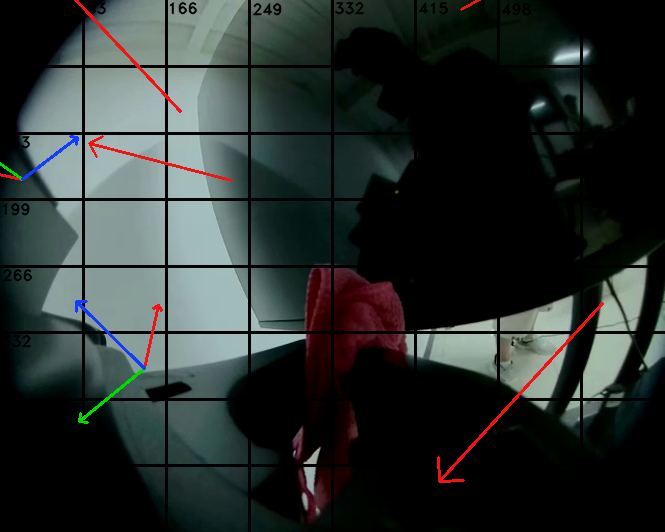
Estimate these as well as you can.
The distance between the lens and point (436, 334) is 121.5cm.
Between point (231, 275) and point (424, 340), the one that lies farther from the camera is point (424, 340).
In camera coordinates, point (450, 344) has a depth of 102.0cm.
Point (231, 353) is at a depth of 30.2cm.
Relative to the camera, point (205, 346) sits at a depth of 26.9cm.
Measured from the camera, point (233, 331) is 32.5cm away.
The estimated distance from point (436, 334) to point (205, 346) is 162.1cm.
